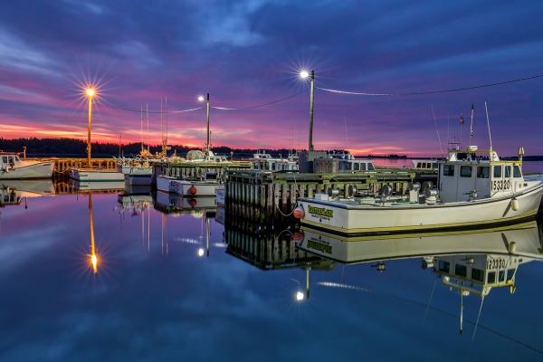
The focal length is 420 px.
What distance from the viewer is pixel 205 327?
8539mm

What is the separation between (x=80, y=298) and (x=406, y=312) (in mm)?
7876

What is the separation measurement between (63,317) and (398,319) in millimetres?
7268

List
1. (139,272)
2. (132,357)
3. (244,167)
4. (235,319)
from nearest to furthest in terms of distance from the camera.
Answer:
(132,357)
(235,319)
(139,272)
(244,167)

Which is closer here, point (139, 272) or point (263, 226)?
point (139, 272)

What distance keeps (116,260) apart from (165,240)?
3749 mm

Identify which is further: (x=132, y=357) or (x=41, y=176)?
(x=41, y=176)

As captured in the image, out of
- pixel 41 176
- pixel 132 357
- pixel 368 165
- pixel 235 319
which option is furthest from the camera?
pixel 41 176

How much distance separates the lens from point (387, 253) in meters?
14.6

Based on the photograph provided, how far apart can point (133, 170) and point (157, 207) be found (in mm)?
20450

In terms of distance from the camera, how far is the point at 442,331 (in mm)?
8492

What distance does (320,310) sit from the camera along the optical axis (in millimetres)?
9672

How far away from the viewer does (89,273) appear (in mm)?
12617

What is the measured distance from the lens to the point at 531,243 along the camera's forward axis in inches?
674

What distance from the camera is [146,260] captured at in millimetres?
14344

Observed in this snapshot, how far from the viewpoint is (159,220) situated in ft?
76.9

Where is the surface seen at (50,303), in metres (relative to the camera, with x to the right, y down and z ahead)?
(-5.25, 2.91, 9.89)

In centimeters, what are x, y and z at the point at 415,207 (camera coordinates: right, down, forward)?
(579, 107, 1672)

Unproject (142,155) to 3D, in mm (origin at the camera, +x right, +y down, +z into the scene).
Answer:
(-17435, -3487, 56344)

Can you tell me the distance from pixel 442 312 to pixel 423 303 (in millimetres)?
623

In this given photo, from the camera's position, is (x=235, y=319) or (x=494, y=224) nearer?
(x=235, y=319)

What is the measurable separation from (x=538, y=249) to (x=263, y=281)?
11505 millimetres

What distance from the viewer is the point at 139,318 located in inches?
353
